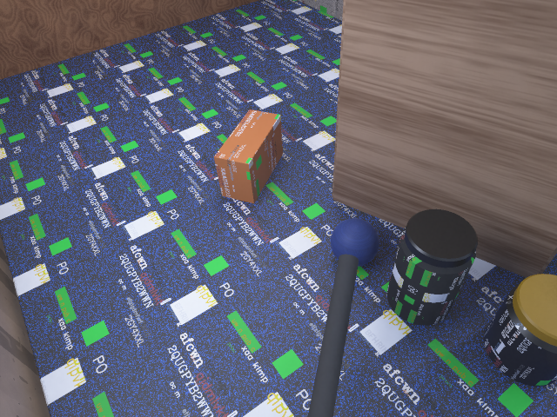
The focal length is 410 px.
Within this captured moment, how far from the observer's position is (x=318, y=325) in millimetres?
522

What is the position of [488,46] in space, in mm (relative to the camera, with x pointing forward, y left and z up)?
(399, -204, 158)

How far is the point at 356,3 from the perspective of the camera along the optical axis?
1.460 feet

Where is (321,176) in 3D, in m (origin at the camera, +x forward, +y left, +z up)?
(0.715, -0.075, 0.055)

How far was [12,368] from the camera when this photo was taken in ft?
1.560

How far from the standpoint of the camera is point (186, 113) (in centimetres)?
87.6

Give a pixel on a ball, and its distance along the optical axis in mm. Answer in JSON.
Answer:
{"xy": [355, 240], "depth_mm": 536}

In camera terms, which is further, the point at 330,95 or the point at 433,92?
the point at 330,95

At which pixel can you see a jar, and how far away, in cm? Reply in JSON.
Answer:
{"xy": [431, 266], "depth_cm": 43.1}

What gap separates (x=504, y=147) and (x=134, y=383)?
502 mm

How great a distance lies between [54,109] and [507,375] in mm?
971

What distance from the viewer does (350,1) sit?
448mm

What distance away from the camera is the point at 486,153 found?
471mm

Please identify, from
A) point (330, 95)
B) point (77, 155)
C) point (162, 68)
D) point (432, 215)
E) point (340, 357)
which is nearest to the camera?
point (340, 357)

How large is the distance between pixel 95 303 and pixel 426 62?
516mm

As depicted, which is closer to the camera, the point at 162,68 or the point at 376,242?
the point at 376,242

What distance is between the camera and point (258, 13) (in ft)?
4.042

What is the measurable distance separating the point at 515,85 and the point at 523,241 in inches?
8.31

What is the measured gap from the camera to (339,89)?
1.750 ft

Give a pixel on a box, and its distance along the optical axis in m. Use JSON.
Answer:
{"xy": [250, 155], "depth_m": 0.628}
